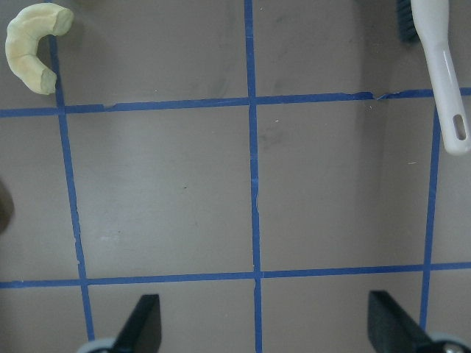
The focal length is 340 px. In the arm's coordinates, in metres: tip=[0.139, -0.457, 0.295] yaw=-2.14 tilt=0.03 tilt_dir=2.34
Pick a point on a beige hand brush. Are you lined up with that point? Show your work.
Beige hand brush: pixel (442, 65)
Going straight down, the gripper lands at: (248, 191)
Error right in the image ≈ 0.210 m
Error up in the image ≈ 0.147 m
Image right, in the arm's axes = (cos(yaw), sin(yaw)) = (cos(-2.14), sin(-2.14)) = (-0.539, -0.842)
Image up, in the arm's axes = (-sin(yaw), cos(yaw)) = (0.842, -0.539)
Move = error right × image right + error up × image up = 0.210 × (-0.539, -0.842) + 0.147 × (0.842, -0.539) = (0.011, -0.256) m
Goal = tip + move = (0.139, -0.457) + (0.011, -0.256) = (0.150, -0.713) m
Distance to move = √(0.011² + (-0.256)²) = 0.256 m
Lined up (within 0.02 m)? 0.256 ≥ 0.02, so no
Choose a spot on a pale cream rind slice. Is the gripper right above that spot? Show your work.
Pale cream rind slice: pixel (33, 45)
Going straight down, the gripper lands at: (248, 191)
Error right in the image ≈ -0.255 m
Error up in the image ≈ 0.185 m
Image right, in the arm's axes = (cos(yaw), sin(yaw)) = (cos(-2.14), sin(-2.14)) = (-0.539, -0.842)
Image up, in the arm's axes = (-sin(yaw), cos(yaw)) = (0.842, -0.539)
Move = error right × image right + error up × image up = -0.255 × (-0.539, -0.842) + 0.185 × (0.842, -0.539) = (0.293, 0.115) m
Goal = tip + move = (0.139, -0.457) + (0.293, 0.115) = (0.432, -0.342) m
Distance to move = √(0.293² + 0.115²) = 0.315 m
Lined up (within 0.02 m)? 0.315 ≥ 0.02, so no
